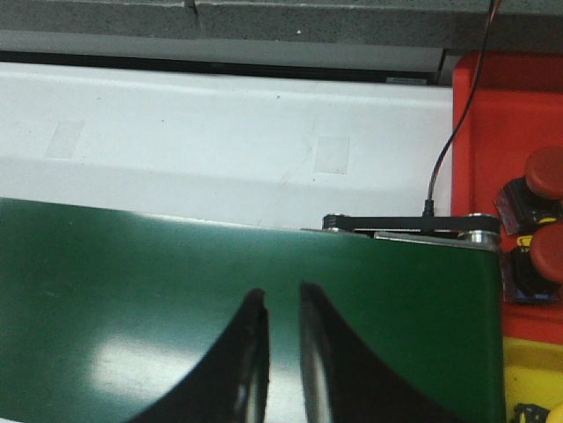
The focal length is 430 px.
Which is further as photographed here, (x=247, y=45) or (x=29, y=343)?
(x=247, y=45)

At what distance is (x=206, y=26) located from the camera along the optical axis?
0.393 m

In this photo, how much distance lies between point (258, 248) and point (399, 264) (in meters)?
0.093

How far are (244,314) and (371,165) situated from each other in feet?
1.035

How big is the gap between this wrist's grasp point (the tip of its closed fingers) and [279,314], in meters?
0.160

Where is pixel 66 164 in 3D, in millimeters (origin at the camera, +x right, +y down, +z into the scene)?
(-213, -37, 437)

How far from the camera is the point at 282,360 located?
0.259 m

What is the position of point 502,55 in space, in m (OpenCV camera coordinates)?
(0.189, -0.124, 0.370)

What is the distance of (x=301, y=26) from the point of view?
0.372 meters

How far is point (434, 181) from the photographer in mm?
360

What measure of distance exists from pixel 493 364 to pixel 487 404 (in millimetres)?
22

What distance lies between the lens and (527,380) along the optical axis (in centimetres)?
29.5

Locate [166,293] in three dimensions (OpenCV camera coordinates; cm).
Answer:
(-7.4, 6.1, 28.7)

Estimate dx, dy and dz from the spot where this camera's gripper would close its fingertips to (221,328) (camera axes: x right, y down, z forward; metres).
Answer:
(-0.039, 0.048, 0.156)

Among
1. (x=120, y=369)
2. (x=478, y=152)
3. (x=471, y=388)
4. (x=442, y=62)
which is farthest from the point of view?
(x=442, y=62)

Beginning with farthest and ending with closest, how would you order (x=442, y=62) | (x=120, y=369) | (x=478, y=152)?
(x=442, y=62)
(x=478, y=152)
(x=120, y=369)

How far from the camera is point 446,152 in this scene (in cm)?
38.0

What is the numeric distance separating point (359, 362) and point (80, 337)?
0.258 meters

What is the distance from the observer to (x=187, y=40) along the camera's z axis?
43.7 centimetres

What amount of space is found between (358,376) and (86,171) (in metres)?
0.416

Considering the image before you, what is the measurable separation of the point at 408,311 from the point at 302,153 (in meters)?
0.192

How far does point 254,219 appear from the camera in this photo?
15.00 inches

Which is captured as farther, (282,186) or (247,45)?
(247,45)

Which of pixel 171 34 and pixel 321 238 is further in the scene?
pixel 171 34

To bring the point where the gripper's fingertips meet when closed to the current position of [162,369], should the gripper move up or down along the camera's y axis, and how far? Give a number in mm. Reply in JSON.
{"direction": "down", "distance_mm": 71}

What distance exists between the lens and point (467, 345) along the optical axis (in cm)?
24.9

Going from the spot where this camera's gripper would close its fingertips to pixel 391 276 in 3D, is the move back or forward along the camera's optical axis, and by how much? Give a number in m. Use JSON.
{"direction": "forward", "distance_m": 0.155}
